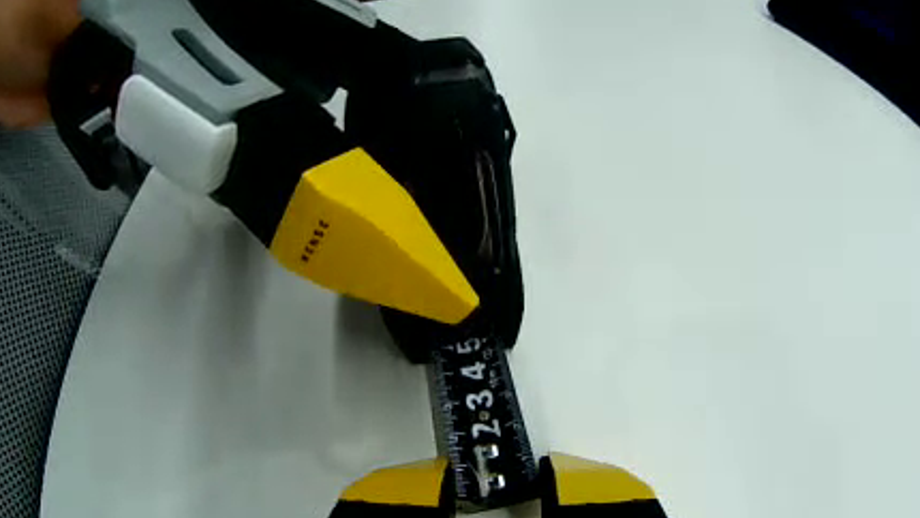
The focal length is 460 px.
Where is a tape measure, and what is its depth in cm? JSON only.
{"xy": [478, 420], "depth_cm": 11.8}
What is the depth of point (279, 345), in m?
0.155
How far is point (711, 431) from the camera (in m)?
0.122
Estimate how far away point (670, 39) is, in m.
0.308
